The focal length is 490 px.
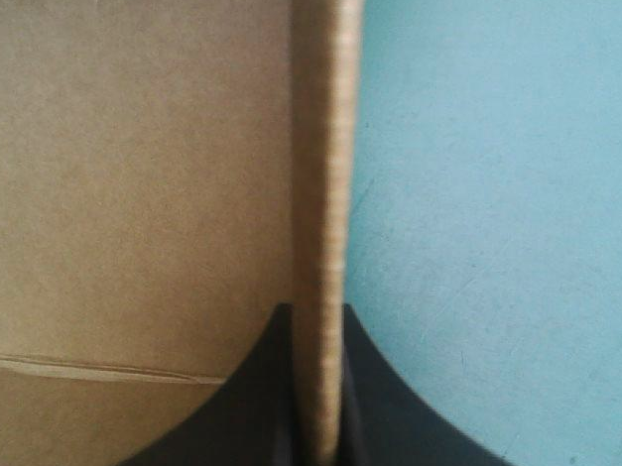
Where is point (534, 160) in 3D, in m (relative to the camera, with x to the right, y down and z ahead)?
(0.140, -0.046, 0.309)

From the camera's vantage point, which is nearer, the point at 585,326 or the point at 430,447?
the point at 430,447

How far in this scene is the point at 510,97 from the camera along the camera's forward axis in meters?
0.317

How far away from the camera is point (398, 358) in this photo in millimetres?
297

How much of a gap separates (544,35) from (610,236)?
138mm

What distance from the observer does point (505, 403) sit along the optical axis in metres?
0.289

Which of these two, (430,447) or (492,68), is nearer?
(430,447)

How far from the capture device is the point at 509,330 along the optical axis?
29.5 centimetres

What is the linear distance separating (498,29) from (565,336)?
20.1 cm

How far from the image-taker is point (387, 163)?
316 millimetres

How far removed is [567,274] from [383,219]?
113mm

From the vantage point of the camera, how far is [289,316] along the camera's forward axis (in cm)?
11.1

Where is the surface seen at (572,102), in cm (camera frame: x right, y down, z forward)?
(16.7, -8.4, 31.4)

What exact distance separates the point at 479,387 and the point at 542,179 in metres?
0.132

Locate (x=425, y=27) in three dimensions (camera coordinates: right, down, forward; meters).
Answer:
(0.078, -0.141, 0.331)

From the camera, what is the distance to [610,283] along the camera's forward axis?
0.965 feet

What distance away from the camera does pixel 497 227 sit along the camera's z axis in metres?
0.305

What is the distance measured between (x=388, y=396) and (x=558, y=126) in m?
0.288

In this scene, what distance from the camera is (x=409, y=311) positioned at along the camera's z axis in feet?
0.987

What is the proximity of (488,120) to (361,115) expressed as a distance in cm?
8.2
